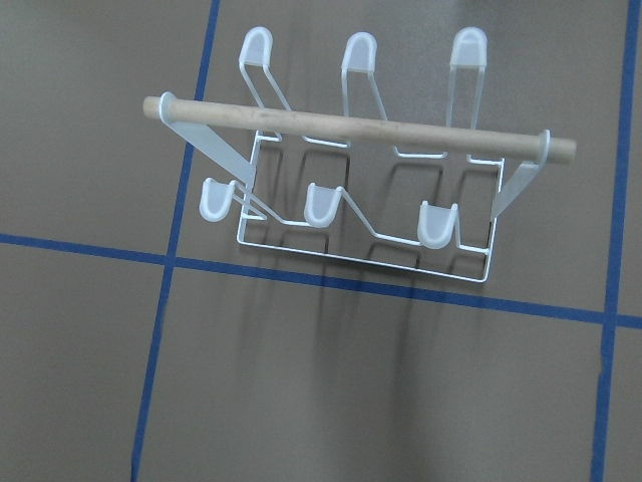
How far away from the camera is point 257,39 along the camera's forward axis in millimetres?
298

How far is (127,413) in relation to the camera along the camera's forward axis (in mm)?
450

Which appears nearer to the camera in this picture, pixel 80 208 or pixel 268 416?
pixel 268 416

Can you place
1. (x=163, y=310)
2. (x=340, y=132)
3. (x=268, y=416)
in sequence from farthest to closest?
(x=163, y=310), (x=268, y=416), (x=340, y=132)

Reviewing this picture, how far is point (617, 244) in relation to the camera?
0.387 m

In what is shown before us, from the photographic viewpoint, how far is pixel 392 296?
416 mm

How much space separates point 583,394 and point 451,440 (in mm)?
113

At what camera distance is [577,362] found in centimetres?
38.2

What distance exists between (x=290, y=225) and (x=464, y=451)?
0.248 metres

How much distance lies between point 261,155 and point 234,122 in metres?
0.176

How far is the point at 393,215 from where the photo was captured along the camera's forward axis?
42.4cm

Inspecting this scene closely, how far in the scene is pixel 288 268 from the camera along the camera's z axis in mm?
437

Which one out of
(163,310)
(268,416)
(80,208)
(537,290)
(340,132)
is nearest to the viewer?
(340,132)

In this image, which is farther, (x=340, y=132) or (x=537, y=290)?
(x=537, y=290)

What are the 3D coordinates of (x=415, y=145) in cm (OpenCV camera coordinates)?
(5.2, -5.3, 25.9)

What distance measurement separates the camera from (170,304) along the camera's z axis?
1.494ft

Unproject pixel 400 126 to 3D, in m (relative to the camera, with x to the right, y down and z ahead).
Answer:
(0.043, -0.063, 0.256)

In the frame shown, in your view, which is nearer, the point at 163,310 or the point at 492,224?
the point at 492,224

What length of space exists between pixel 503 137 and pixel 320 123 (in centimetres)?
9.9

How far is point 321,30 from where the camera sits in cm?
46.0

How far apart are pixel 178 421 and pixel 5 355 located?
20.6 centimetres

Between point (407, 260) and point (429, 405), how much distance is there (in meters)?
0.126

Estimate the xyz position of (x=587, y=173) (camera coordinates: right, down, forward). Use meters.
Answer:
(0.227, -0.057, 0.397)
